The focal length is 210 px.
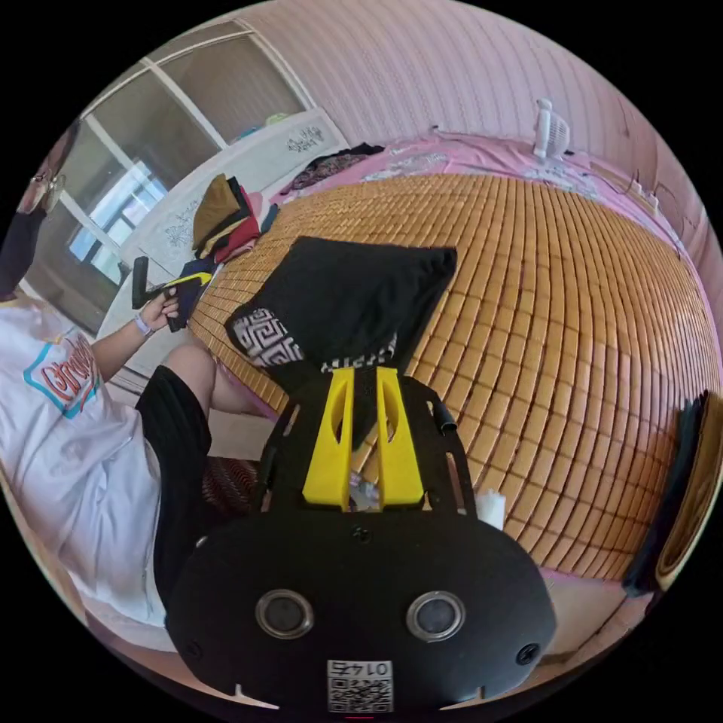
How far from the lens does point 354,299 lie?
33.8cm

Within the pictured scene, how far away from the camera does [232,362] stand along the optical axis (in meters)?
0.419

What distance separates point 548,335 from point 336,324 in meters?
0.304

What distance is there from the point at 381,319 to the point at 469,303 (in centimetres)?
12.7

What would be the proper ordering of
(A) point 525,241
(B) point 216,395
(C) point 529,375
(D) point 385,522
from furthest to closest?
(B) point 216,395 > (A) point 525,241 > (C) point 529,375 > (D) point 385,522

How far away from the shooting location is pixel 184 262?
87.5 centimetres

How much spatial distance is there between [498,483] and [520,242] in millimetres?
382

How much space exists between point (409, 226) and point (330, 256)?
18.4 centimetres

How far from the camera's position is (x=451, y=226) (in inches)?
13.59

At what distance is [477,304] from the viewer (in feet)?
0.842

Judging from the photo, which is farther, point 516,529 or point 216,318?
point 216,318

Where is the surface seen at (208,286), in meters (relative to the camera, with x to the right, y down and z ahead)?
(-0.683, -0.369, 0.769)

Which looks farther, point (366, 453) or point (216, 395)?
point (216, 395)

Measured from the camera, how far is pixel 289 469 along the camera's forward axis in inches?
2.57

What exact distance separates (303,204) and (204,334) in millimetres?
697

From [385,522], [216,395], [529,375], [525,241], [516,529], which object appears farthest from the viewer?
[216,395]

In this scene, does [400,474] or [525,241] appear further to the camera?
[525,241]

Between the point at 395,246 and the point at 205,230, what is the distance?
2.809ft

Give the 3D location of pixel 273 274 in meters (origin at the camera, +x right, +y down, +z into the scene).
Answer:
(-0.220, -0.240, 0.485)

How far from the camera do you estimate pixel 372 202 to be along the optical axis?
511mm

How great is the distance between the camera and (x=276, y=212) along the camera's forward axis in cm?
82.6

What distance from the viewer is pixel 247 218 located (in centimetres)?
65.9

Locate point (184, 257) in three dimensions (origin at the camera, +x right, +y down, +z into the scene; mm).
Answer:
(-1008, -638, 862)
